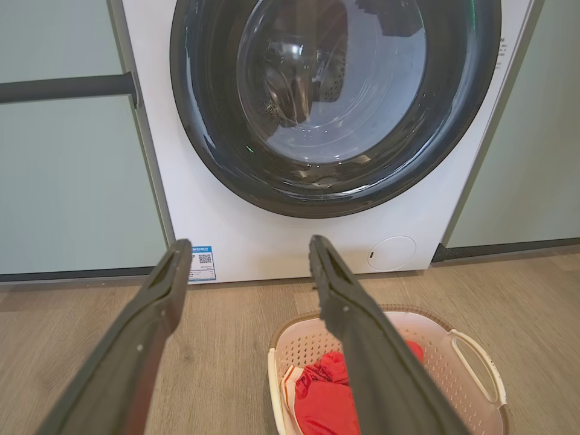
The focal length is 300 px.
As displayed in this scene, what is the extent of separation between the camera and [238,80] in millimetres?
454

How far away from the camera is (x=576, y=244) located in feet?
2.969

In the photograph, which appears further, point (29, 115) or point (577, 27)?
point (577, 27)

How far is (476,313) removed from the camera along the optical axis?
0.709 m

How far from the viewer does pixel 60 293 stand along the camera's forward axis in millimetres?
689

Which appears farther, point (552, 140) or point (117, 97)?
point (552, 140)

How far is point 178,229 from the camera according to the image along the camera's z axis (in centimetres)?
59.5

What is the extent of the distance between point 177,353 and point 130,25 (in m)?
0.583

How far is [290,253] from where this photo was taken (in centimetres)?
67.6

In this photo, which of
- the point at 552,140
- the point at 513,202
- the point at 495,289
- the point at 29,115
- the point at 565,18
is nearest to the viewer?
the point at 29,115

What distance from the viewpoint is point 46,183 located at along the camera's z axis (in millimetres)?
499

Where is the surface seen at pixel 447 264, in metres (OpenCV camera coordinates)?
(0.418, 0.126, 0.834)

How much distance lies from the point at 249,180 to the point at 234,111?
12.1cm

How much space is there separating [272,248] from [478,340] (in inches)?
18.35

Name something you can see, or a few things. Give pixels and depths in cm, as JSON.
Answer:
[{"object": "basket", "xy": [435, 345], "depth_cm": 50.0}]

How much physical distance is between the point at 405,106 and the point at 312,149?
0.550ft

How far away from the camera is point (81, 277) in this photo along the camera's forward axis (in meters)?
0.662

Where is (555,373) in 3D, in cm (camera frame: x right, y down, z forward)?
(50.7, 29.9, 59.8)
